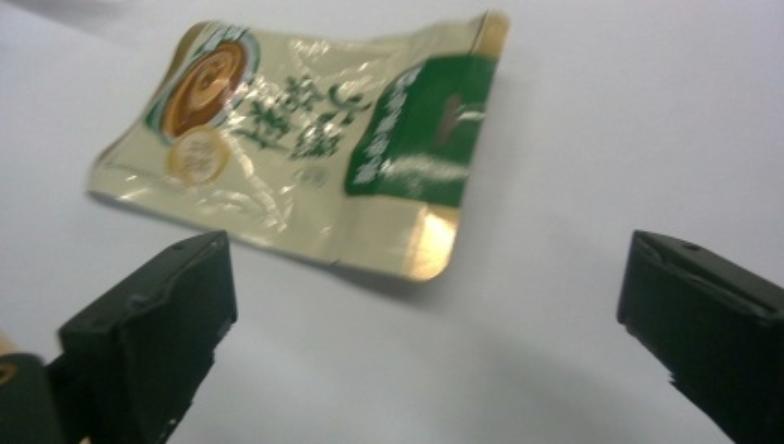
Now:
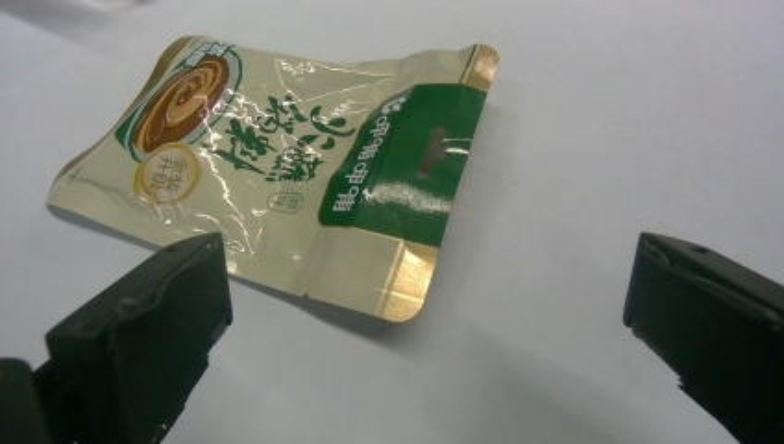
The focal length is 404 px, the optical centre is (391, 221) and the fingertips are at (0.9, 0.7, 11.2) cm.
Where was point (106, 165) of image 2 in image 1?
[138, 151]
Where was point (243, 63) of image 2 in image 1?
[260, 45]
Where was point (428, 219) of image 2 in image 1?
[447, 183]
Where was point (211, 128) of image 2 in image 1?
[235, 110]
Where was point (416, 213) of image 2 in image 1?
[436, 179]
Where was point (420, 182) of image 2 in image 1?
[437, 149]
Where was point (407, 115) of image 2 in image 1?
[421, 87]
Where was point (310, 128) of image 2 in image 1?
[329, 105]
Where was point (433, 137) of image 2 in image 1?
[447, 107]
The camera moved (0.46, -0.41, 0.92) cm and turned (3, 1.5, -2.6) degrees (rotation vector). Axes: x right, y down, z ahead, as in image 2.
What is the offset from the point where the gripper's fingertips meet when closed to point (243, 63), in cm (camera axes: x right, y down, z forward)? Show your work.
Same point in image 1: (260, 45)
Lens distortion: small
Corrected for the turn = (260, 45) rotated by (-3, -1.5, 2.6) degrees = (259, 62)
Parallax in x = 259 - 243 = 16 px
Pixels from centre = 259 - 391 = -132 px
Depth = (focal length * move right - pixels from centre * move ahead) / parallax = (404 * 0.46 - (-132) * 0.92) / 16 = (185.84 - (-121.44)) / 16 = 307.28 / 16 = 19.2 cm
Right of the camera = (x - centre x) * depth / focal length = (243 - 391) * 19.2 / 404 = -7.0 cm
Down from the camera = (y - centre y) * depth / focal length = (63 - 221) * 19.2 / 404 = -7.5 cm
From the fingertips = (right, down, depth) - fingertips = (-7.0, -7.5, 19.2) - (0.9, 0.7, 11.2) = (-7.9, -8.2, 8.0) cm
Would the fingertips close on that exact spot? no
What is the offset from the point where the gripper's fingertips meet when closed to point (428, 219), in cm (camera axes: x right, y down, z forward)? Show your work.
Same point in image 1: (447, 183)
Lens distortion: small
Corrected for the turn = (447, 183) rotated by (-3, -1.5, 2.6) degrees = (437, 207)
Parallax in y = 207 - 219 = -12 px
Pixels from centre = 207 - 221 = -14 px
Depth = (focal length * move down - pixels from centre * move ahead) / parallax = (404 * (-0.41) - (-14) * 0.92) / (-12) = (-165.64 - (-12.88)) / (-12) = -152.76 / (-12) = 12.7 cm
Right of the camera = (x - centre x) * depth / focal length = (428 - 391) * 12.7 / 404 = 1.2 cm
Down from the camera = (y - centre y) * depth / focal length = (219 - 221) * 12.7 / 404 = -0.1 cm
From the fingertips = (right, down, depth) - fingertips = (1.2, -0.1, 12.7) - (0.9, 0.7, 11.2) = (0.3, -0.8, 1.5) cm
Would the fingertips close on that exact spot? no
